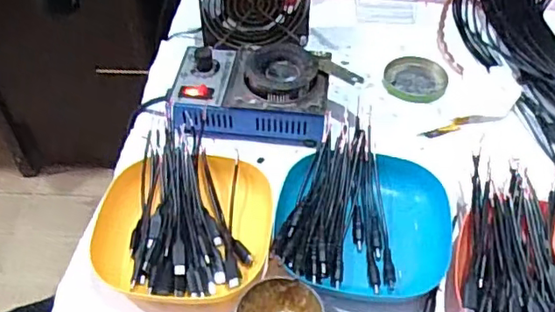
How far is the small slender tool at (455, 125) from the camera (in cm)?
57.6
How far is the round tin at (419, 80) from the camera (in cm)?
62.3
